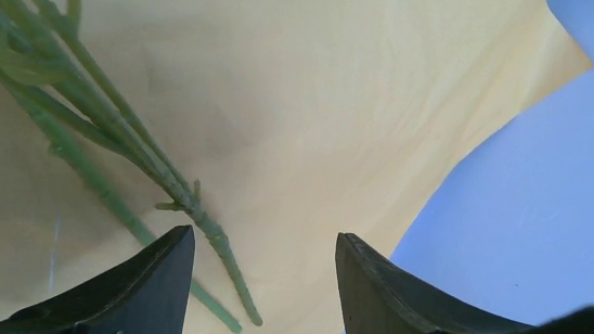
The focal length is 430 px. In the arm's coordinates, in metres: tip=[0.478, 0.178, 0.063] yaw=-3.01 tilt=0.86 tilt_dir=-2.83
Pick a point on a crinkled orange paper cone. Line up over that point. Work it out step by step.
Crinkled orange paper cone: at (313, 71)
Where the gripper would land: (184, 187)
Offset right in the image ≈ 0.078 m
Offset up in the image ≈ 0.022 m
Image right, in the arm's axes = (cos(yaw), sin(yaw)) = (cos(-3.01), sin(-3.01)) = (-0.991, -0.131)
Image up, in the arm's axes = (-sin(yaw), cos(yaw)) = (0.131, -0.991)
Move = offset right * image right + offset up * image up = 0.078 * (-0.991, -0.131) + 0.022 * (0.131, -0.991) = (-0.074, -0.032) m
Goal = tip + move = (0.478, 0.178) + (-0.074, -0.032) = (0.404, 0.146) m
Length of the move = sqrt((-0.074)^2 + (-0.032)^2) = 0.081 m
Lined up before moving (within 0.02 m)? 0.081 >= 0.02, so no
